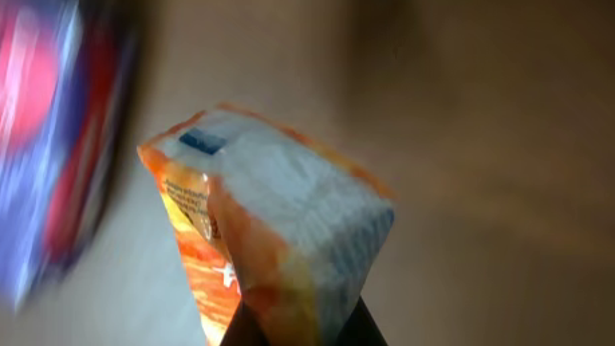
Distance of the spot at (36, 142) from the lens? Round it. about 16 cm
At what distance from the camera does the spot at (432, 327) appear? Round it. about 24 cm
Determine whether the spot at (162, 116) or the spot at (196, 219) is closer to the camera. the spot at (196, 219)
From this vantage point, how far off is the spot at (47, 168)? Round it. about 16 cm
